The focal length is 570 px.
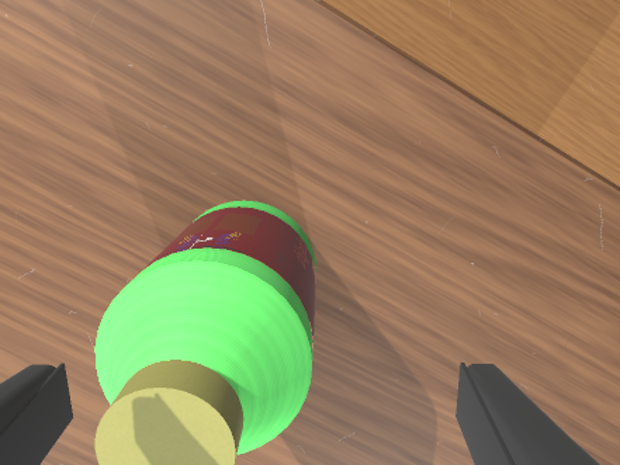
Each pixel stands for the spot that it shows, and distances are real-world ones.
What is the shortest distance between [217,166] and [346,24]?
7.6cm

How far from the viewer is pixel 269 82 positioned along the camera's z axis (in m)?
0.230

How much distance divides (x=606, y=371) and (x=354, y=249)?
0.131 metres

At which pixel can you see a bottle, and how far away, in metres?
(205,354), 0.133 metres

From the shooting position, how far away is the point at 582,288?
24.7 cm

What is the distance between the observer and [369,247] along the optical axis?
0.803 ft

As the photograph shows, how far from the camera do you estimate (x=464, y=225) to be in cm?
24.2

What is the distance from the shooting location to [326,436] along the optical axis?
267 millimetres

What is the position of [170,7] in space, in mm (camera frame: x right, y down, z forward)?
(-54, -87, 225)

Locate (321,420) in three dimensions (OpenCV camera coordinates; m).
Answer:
(0.005, 0.090, 0.265)

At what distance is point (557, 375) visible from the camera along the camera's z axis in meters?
0.257

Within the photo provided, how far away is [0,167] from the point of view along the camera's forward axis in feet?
0.789

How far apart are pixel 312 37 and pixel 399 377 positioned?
6.01 inches

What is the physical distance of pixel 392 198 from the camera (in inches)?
9.44

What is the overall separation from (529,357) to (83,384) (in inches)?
8.15
